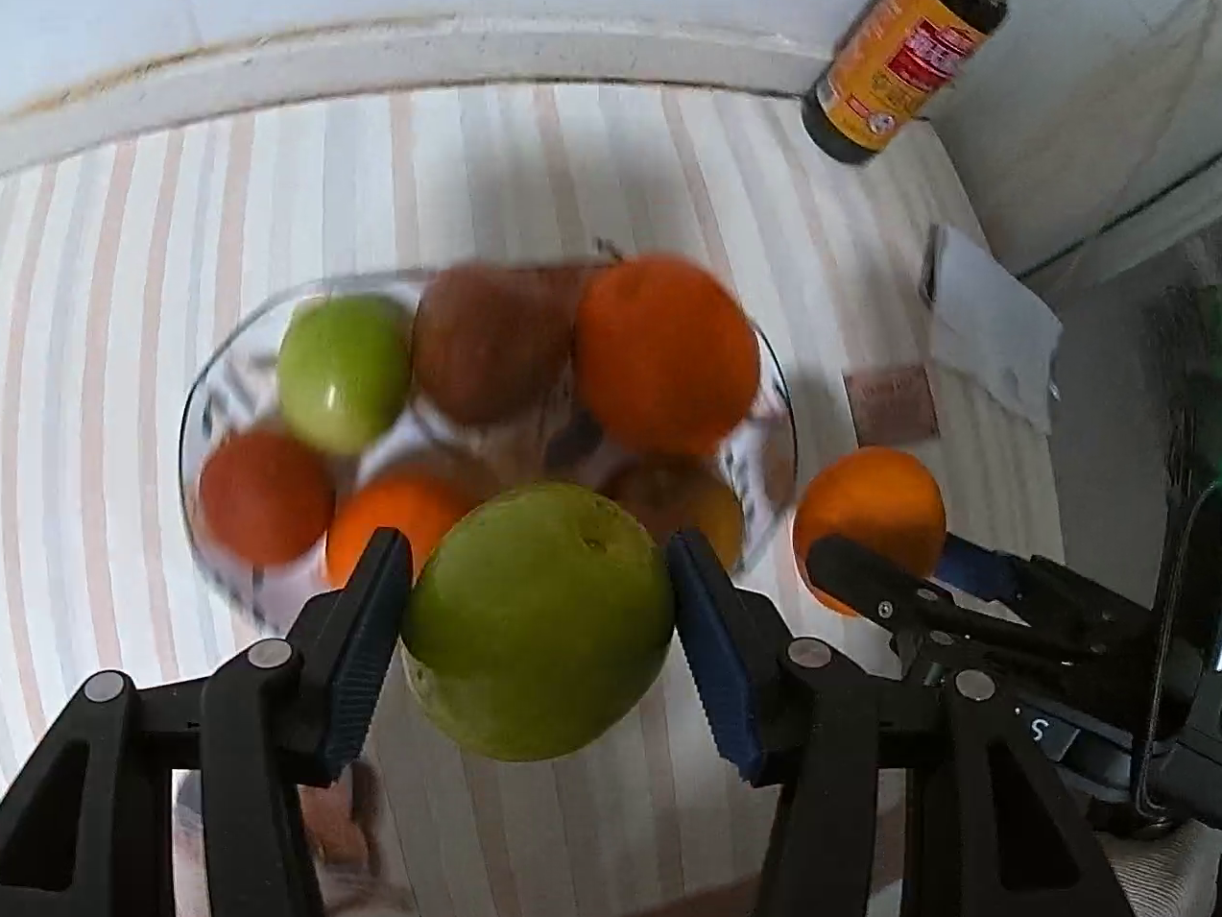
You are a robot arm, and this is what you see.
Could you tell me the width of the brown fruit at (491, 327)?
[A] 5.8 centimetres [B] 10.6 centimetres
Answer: A
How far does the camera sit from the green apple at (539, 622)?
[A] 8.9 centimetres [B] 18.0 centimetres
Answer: A
